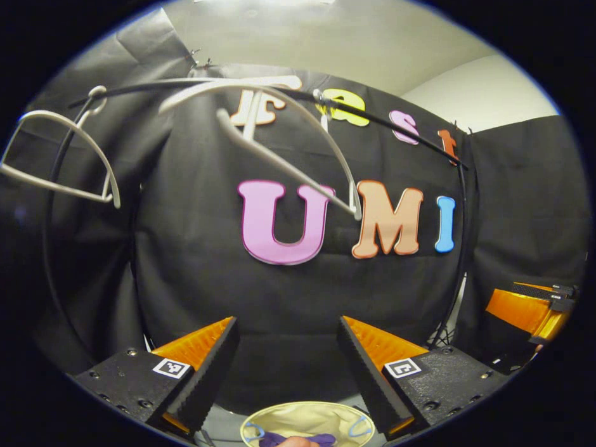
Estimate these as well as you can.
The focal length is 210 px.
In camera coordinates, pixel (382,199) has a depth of 63.0 centimeters.
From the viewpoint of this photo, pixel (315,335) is 60.8 centimeters away.
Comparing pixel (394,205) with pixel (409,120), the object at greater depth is pixel (409,120).
